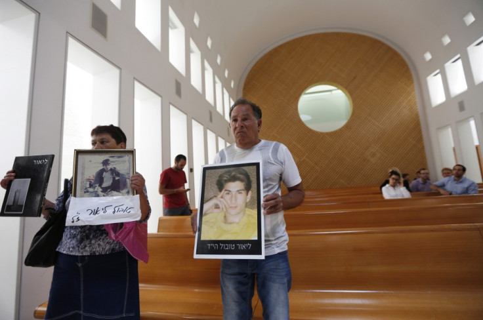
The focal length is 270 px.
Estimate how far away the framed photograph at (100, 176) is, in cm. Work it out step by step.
Edge pixels: (73, 172), (135, 172)
Real size ≈ 26.5 cm
Apparent size = 135 − 73 = 62 px
Depth = focal length × real size / apparent size = 270 × 26.5 / 62 = 115.4 cm
